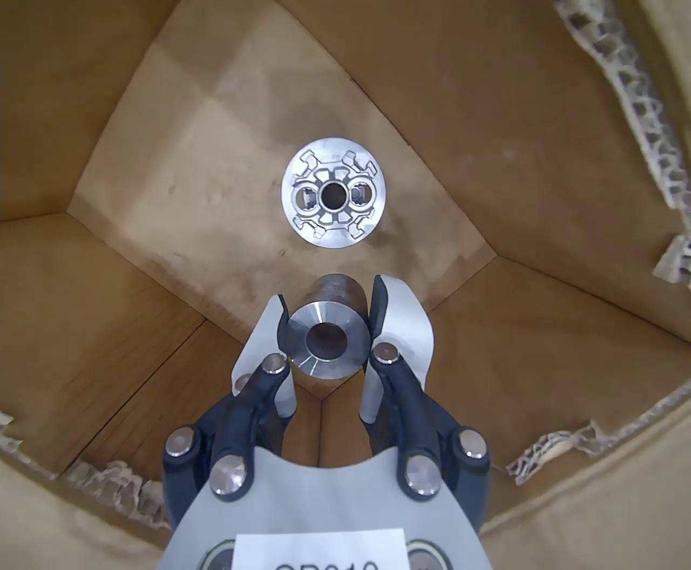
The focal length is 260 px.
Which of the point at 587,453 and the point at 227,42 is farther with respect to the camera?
the point at 227,42

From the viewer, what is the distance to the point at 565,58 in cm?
6.6

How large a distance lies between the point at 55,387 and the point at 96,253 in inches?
4.61

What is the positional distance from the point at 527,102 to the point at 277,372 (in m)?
0.13

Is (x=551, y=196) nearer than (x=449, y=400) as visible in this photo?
Yes

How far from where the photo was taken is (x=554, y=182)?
107 mm

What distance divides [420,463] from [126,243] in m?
0.26

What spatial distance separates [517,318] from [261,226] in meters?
0.20

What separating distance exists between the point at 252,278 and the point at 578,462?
23.3 cm

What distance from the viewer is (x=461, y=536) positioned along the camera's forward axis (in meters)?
0.06

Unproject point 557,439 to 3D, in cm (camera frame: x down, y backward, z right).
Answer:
(6.9, -11.5, 9.9)

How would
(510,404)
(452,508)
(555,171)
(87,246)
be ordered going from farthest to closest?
(87,246) → (510,404) → (555,171) → (452,508)

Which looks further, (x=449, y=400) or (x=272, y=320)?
(x=449, y=400)

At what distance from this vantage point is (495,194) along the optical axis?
15.1cm

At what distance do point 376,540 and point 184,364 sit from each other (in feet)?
0.60

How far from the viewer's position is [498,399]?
0.507 ft

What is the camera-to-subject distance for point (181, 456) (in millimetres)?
66

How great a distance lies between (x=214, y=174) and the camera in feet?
0.63

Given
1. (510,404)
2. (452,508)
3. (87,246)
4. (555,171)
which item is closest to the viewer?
(452,508)

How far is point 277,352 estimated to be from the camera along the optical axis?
3.81 inches

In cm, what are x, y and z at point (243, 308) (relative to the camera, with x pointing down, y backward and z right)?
(2.0, -23.7, -9.0)

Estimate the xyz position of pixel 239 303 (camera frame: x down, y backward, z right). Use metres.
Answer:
(0.016, -0.235, -0.092)

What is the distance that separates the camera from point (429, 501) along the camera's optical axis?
58 mm
